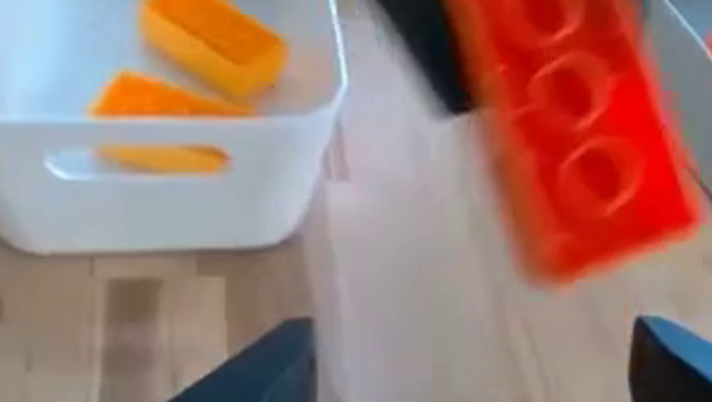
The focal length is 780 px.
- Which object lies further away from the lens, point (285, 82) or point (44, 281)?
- Point (285, 82)
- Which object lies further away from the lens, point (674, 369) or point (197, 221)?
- Point (197, 221)
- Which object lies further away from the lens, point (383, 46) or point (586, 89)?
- Point (383, 46)
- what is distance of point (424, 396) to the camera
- 28.8 cm
